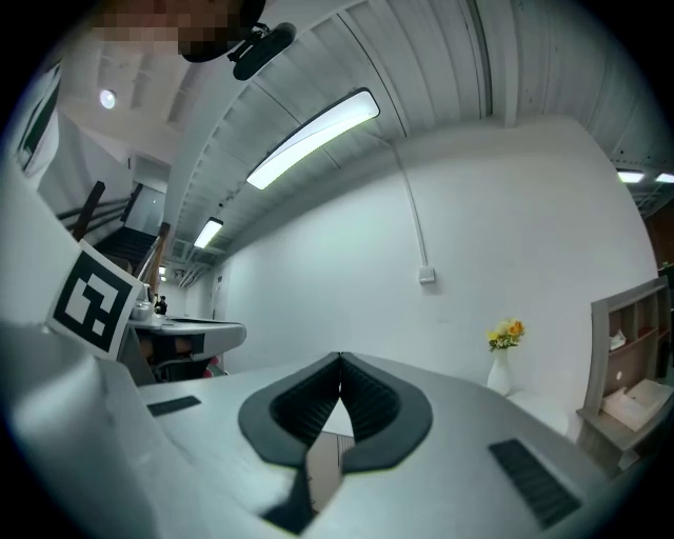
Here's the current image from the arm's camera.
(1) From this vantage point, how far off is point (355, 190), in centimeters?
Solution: Approx. 133cm.
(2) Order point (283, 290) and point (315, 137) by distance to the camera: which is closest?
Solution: Point (315, 137).
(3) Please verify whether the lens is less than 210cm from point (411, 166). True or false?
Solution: True.
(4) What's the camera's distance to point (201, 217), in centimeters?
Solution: Approx. 209cm.
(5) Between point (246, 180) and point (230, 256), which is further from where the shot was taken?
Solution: Point (230, 256).
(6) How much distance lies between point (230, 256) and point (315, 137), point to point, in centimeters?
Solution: Approx. 281cm.
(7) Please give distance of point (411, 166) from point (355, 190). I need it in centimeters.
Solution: Approx. 51cm.
